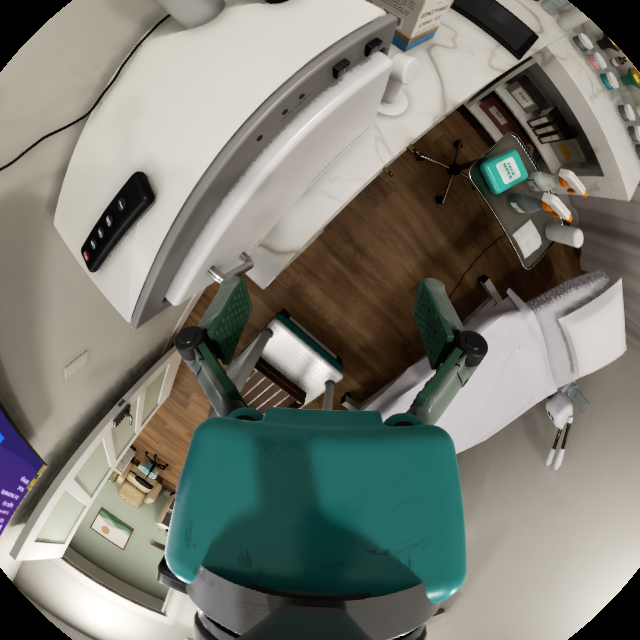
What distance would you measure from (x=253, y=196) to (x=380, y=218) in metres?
1.242

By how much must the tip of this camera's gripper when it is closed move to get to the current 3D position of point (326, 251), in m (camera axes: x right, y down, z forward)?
(0.033, -0.397, 1.293)

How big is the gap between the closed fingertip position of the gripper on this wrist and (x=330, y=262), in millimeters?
1362

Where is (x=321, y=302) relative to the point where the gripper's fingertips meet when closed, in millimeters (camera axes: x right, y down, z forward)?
(3, -98, 1435)

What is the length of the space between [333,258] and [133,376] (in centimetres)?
160.3

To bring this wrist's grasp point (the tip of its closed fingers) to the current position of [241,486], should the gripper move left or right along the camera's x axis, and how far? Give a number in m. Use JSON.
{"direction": "left", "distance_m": 0.024}

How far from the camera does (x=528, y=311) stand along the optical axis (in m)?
0.760

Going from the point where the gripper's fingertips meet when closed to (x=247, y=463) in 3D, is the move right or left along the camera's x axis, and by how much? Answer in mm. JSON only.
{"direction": "left", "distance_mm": 23}

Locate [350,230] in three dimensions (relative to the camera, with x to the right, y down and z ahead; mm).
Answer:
(179, -526, 1360)

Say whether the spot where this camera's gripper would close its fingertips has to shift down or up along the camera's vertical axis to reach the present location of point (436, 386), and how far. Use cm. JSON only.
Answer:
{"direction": "down", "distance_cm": 3.8}

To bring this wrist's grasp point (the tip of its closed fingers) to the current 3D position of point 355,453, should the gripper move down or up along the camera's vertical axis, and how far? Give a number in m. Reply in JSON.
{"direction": "down", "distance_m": 0.045}

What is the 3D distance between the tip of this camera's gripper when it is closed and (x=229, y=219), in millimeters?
178

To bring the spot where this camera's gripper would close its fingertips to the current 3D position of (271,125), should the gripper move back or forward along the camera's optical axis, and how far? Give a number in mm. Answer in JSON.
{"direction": "forward", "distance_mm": 32}

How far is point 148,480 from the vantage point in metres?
3.131

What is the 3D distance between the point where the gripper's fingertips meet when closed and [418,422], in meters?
0.087

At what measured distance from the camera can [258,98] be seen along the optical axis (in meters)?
0.140

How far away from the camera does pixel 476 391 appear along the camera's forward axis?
40.13 inches

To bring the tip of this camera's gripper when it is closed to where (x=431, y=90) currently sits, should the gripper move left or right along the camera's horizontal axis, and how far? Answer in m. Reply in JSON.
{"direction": "right", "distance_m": 0.249}

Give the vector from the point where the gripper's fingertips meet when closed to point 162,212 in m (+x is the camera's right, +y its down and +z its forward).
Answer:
(-0.161, -0.090, 0.053)

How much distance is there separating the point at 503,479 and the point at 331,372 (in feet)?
5.194
